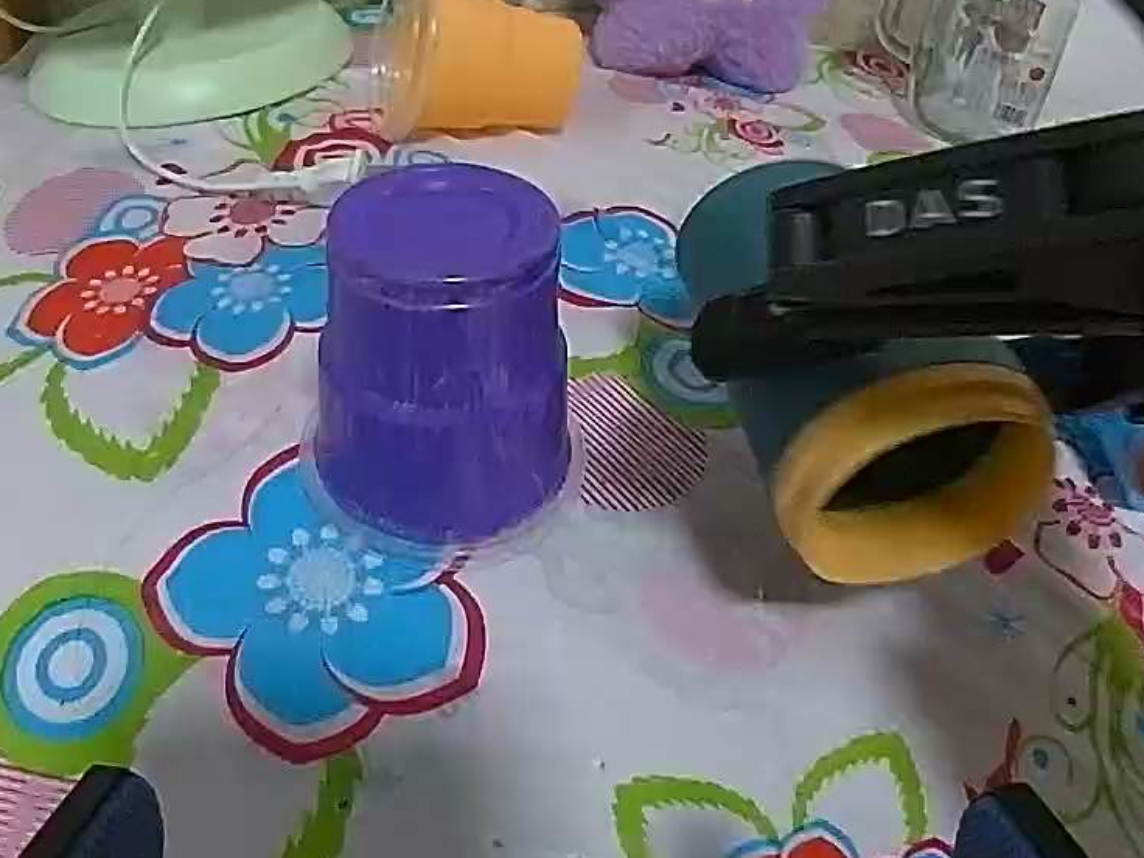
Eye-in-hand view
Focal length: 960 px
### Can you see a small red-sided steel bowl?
No

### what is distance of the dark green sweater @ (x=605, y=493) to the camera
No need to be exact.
Not in this picture

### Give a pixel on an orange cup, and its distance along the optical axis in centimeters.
(x=487, y=56), 36 cm

